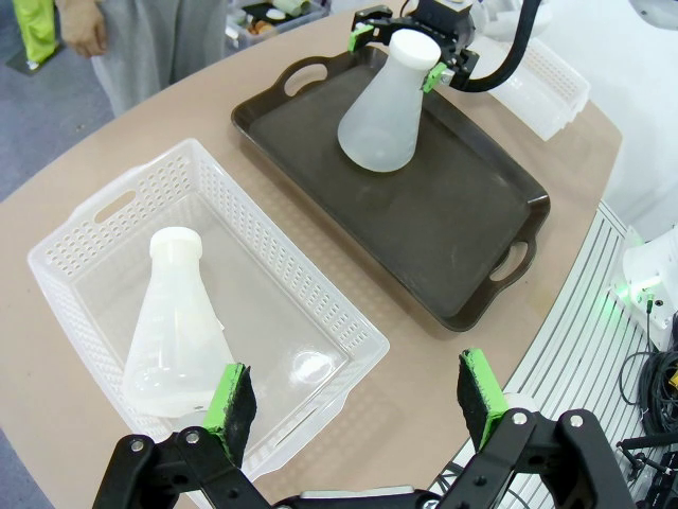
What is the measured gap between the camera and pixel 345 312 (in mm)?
333

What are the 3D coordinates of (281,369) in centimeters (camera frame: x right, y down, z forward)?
(-5.7, 11.0, 36.9)

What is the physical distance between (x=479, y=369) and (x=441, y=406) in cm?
30.0

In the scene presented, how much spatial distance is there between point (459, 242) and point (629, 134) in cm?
125.4

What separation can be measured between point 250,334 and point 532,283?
367mm

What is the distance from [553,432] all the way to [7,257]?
20.75 inches

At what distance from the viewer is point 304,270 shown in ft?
1.12

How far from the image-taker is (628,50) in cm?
91.8

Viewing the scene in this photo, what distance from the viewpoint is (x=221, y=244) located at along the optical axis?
40.5cm

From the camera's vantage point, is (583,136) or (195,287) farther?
(583,136)

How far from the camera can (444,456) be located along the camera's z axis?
1.198 feet

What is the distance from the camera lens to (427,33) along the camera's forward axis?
39.0 cm

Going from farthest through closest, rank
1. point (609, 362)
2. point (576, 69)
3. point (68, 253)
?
point (576, 69), point (609, 362), point (68, 253)

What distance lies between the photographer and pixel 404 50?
33.7 cm

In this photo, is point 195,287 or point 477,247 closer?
point 195,287

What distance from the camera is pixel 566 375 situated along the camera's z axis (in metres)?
0.58

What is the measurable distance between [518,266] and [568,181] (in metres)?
0.26

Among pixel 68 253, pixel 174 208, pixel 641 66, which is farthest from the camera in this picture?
pixel 641 66

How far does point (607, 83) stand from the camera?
1068 mm

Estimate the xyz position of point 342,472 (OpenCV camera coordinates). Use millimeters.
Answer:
(5, 212, 341)

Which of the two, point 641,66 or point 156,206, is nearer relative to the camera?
point 156,206

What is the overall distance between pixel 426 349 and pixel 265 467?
0.22 metres

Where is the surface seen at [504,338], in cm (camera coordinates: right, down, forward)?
(20.5, 9.8, 43.3)
